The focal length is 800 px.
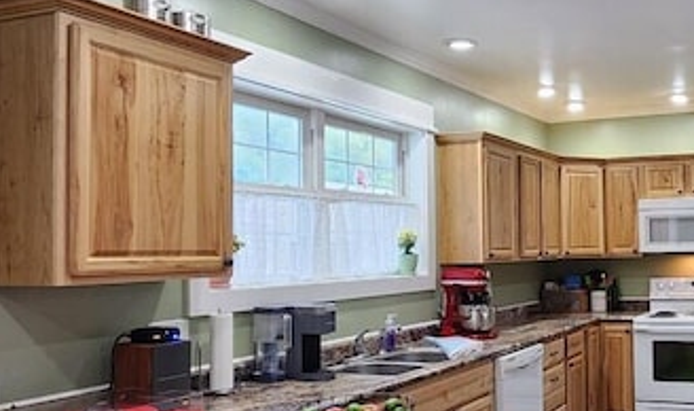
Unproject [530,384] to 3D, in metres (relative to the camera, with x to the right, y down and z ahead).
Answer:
(1.05, 1.03, 4.49)

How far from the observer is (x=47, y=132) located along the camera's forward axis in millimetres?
2373

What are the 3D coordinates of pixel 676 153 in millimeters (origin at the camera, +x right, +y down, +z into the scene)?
(2690, -430, 6290)

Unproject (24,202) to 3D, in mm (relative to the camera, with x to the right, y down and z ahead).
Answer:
(-886, -6, 2409)

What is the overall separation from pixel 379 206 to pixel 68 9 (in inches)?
96.8

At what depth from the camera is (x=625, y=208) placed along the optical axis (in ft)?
20.6

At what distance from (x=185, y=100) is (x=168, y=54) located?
16 centimetres

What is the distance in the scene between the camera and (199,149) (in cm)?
281

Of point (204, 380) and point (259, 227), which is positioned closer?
point (204, 380)

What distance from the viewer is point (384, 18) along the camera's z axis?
403 cm

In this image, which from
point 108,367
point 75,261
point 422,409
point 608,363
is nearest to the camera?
point 75,261

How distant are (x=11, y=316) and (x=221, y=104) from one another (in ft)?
3.09

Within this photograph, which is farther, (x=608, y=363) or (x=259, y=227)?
(x=608, y=363)

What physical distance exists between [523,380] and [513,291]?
5.31 feet

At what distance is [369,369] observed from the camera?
3778mm

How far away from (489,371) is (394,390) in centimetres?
108

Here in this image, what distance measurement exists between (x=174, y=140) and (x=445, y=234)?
2535mm

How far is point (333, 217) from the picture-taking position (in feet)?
13.8

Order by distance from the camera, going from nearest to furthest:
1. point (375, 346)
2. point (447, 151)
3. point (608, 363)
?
point (375, 346) < point (447, 151) < point (608, 363)

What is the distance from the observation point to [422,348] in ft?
14.3

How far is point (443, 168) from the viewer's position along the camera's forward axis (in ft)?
16.3

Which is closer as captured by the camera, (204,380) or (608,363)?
(204,380)

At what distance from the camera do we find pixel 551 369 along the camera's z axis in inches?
194
